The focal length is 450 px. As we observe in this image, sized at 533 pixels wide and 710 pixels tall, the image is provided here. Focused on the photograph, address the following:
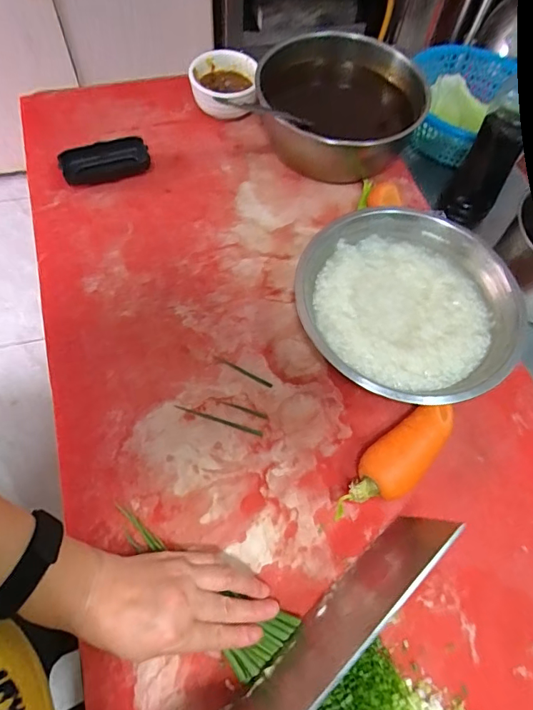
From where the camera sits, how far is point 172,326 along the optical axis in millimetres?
505

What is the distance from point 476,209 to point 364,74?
0.819ft

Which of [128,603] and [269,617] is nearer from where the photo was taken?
[128,603]

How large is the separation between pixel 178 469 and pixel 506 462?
33.0 centimetres

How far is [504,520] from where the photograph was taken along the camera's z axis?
43.2 centimetres

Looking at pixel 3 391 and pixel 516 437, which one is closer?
pixel 516 437

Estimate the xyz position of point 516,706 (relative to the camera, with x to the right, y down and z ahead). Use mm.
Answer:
(207, 290, 371)

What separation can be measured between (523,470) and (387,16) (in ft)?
5.148

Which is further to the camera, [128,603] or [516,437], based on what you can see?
[516,437]

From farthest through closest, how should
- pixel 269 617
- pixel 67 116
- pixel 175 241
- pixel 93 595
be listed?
pixel 67 116, pixel 175 241, pixel 269 617, pixel 93 595

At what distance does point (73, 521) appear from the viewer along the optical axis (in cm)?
40.8

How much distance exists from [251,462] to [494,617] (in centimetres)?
25.6

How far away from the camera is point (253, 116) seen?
64.9cm

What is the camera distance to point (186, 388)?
472 mm

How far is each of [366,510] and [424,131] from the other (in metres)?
0.523

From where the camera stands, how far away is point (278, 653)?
0.361m

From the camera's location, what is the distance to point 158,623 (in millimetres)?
328

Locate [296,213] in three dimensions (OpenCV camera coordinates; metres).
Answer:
(0.039, -0.184, 0.585)

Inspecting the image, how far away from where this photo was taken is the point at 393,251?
517mm

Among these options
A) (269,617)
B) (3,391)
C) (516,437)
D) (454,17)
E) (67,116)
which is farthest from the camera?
(454,17)

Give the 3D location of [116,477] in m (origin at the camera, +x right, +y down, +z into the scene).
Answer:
(-0.143, 0.117, 0.429)

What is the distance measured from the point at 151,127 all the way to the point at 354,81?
0.977 ft

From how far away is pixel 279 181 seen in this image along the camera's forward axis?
2.017ft
